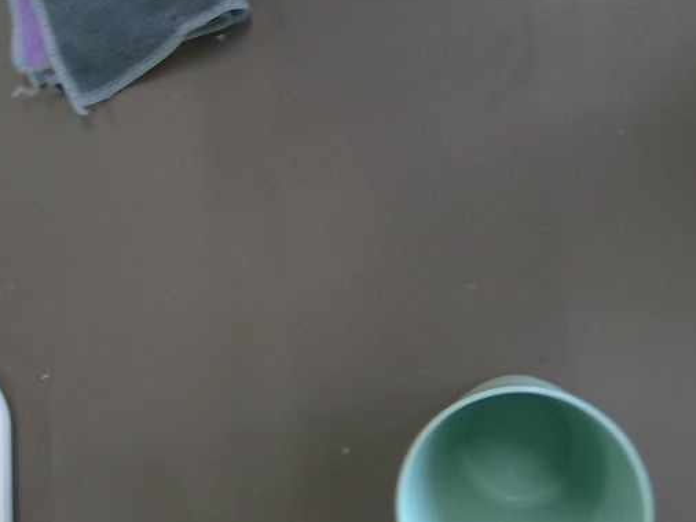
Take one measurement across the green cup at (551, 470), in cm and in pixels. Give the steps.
Real span ≈ 7.9 cm
Edge pixels: (402, 470), (645, 470)
Apparent span = 645 - 402 = 243 px
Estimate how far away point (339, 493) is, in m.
0.293
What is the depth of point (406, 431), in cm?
28.8
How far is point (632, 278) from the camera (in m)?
0.269
